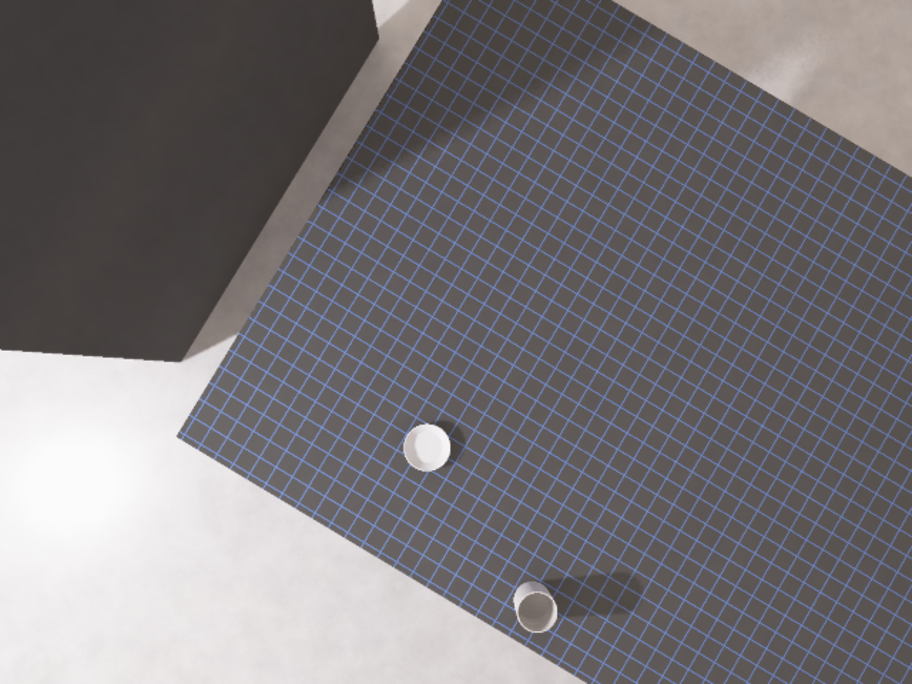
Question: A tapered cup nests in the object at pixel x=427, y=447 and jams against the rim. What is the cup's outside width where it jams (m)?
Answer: 0.057 m

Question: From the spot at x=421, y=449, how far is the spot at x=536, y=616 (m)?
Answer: 0.255 m

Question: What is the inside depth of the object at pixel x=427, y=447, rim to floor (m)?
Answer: 0.008 m

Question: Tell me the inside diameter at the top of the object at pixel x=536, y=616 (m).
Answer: 0.046 m

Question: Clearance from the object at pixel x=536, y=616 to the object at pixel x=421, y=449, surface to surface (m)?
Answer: 0.181 m

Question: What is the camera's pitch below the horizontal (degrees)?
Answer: 87 deg

